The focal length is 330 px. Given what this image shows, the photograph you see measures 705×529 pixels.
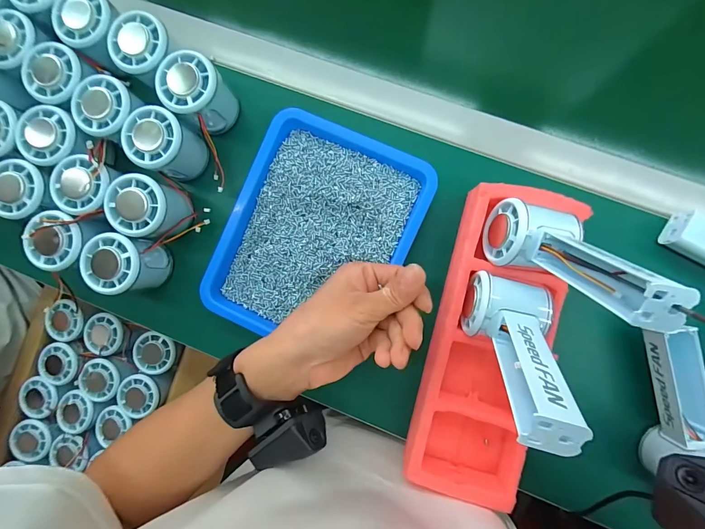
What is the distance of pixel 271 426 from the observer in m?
0.257

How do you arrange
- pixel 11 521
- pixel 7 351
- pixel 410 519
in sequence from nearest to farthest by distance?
pixel 11 521 < pixel 410 519 < pixel 7 351

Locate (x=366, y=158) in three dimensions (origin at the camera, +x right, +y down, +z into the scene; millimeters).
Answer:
(14, -105, 328)

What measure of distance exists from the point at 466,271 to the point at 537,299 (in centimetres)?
5.9

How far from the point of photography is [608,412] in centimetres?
33.1

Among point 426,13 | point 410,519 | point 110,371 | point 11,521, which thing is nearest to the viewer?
point 11,521

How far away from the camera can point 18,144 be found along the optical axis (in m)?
0.306

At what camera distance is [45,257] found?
0.308m

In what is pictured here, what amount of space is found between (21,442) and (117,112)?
18.54 inches

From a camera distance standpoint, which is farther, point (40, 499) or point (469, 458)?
point (469, 458)

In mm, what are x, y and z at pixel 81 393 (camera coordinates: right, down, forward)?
(-369, 175, 449)

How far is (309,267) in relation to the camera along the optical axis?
33.0cm

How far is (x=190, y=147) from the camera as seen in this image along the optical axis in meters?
0.332

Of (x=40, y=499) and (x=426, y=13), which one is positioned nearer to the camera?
(x=40, y=499)

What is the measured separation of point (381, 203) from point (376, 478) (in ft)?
0.835

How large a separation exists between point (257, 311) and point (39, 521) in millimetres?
197

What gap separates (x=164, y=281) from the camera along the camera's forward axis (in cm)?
35.3

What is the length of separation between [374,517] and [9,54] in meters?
0.514

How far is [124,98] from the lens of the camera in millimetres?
305

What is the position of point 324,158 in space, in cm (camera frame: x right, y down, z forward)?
(-2.8, -10.6, 33.0)

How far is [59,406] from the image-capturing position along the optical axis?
0.450 meters
